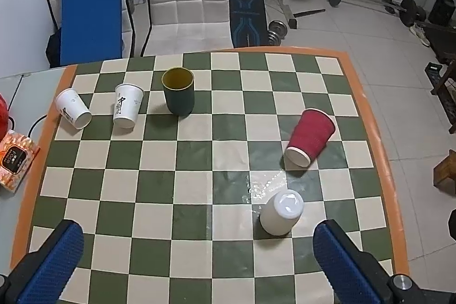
Starting your eye at the white cup at (70, 106) in the image and moving it to the dark green cup at (177, 80), does your gaze move left or right?
1: left
2: right
2: right
Would a rightward swipe starting at the dark green cup at (177, 80), as seen by the camera, head toward the white cup at (70, 106)?
1: yes
2: no
2: no
